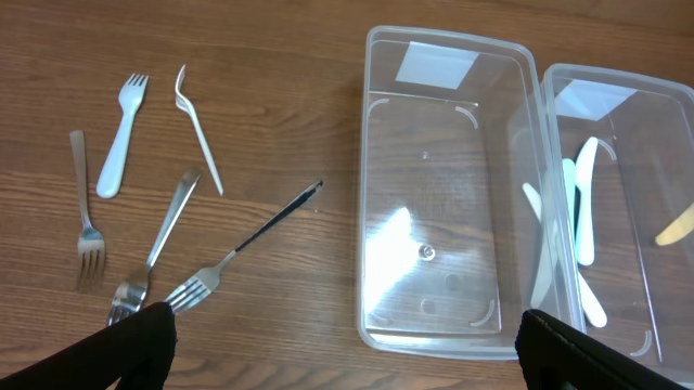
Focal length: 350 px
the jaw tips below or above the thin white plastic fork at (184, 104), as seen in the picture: below
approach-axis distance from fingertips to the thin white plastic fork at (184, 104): 348 mm
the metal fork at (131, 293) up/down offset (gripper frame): down by 160 mm
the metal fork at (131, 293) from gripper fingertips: 325 mm
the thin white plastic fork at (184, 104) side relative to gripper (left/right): left
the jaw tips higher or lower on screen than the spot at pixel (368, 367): higher
